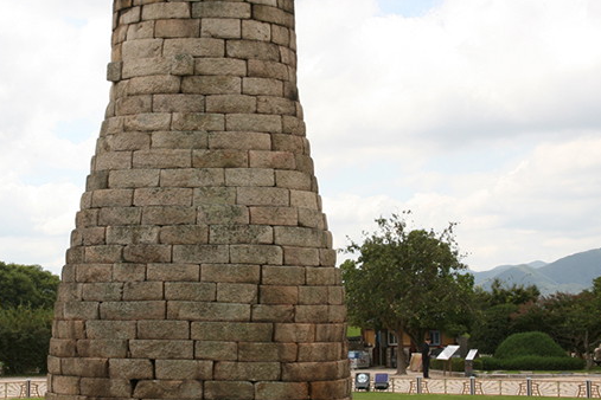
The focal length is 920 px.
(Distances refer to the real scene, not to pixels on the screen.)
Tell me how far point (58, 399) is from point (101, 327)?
147 centimetres

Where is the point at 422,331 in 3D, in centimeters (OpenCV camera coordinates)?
(523, 570, 4060)

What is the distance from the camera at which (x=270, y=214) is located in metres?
14.0

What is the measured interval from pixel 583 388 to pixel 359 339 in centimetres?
2910

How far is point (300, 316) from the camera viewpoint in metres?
14.0

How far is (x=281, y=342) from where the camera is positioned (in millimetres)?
13734

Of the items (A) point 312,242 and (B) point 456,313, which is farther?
(B) point 456,313

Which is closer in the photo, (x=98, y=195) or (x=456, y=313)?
(x=98, y=195)

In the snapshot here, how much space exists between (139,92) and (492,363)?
2625 centimetres

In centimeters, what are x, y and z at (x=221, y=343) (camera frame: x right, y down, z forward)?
(-117, 211, 1344)

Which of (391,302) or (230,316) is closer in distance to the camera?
(230,316)

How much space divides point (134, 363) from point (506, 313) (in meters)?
32.4

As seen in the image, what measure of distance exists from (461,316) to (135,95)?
98.9 feet

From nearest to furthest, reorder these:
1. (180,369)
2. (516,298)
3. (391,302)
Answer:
(180,369), (391,302), (516,298)

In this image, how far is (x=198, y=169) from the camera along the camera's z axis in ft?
45.8

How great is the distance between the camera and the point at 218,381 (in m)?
13.4

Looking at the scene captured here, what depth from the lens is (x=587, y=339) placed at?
133 ft

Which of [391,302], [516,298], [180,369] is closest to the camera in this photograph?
[180,369]

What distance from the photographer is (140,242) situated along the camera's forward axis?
13.8 metres

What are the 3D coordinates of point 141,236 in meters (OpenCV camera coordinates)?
(-2.42, 0.55, 13.83)

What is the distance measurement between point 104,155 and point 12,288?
43.7 meters

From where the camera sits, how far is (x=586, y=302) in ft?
136

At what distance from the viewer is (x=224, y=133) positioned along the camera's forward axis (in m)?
14.1
